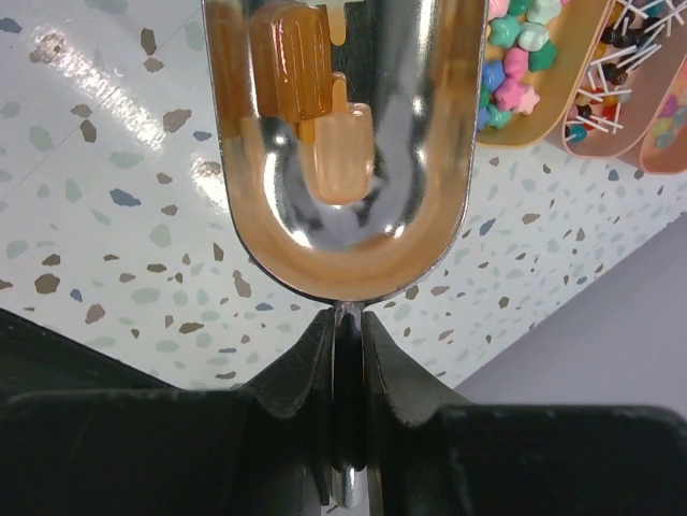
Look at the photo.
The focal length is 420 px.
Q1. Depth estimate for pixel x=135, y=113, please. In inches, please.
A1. 10.4

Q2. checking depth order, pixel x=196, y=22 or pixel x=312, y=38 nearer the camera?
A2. pixel x=312, y=38

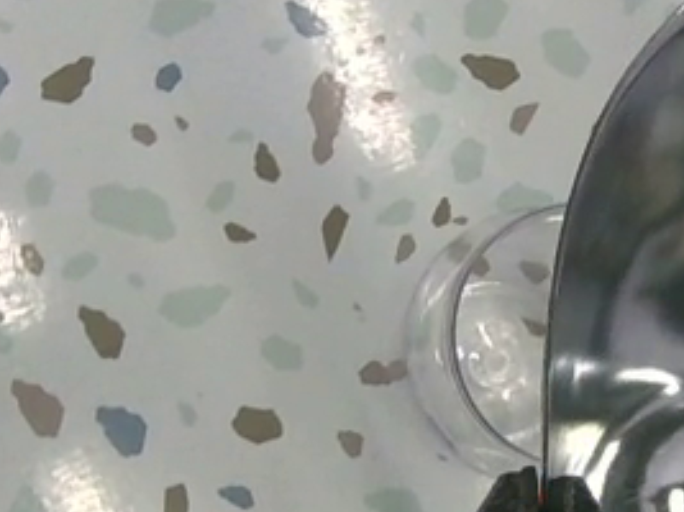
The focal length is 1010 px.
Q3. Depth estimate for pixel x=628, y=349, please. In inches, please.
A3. 5.0

